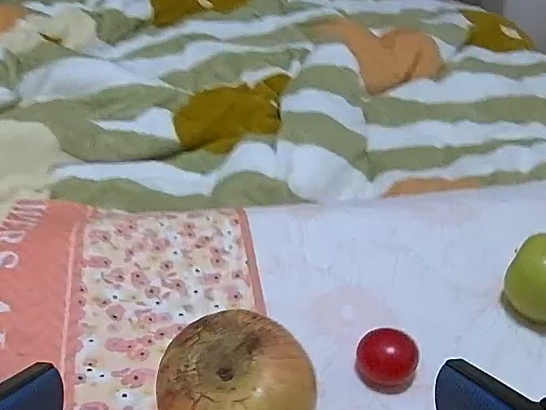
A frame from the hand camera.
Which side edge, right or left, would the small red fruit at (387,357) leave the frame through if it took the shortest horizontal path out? Right
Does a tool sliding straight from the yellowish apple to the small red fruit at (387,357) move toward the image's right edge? Yes
